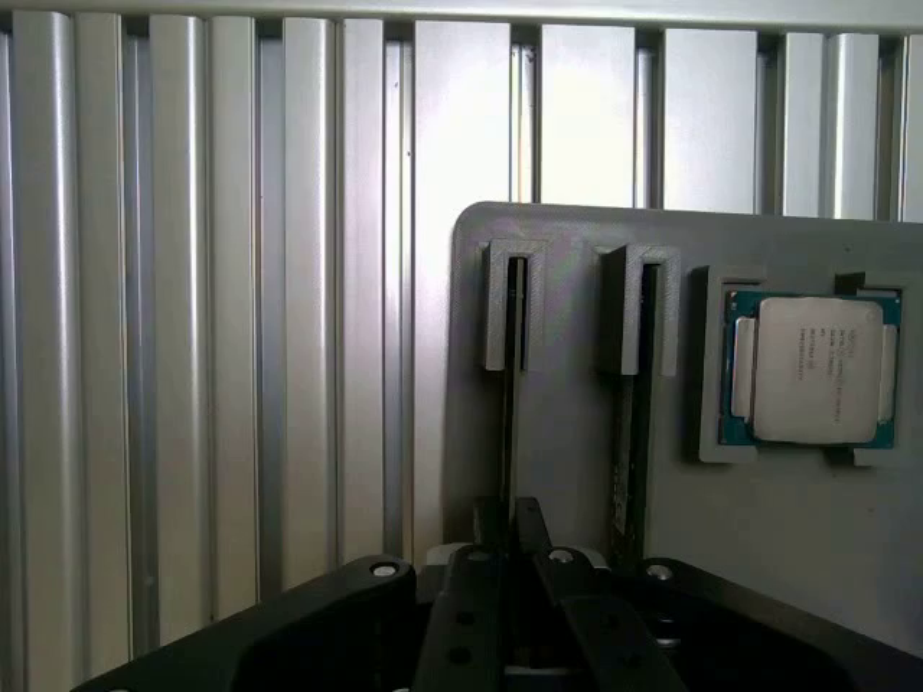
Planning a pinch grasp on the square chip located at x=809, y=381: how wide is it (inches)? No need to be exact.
2 in
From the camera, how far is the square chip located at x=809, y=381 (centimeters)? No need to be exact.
16 cm
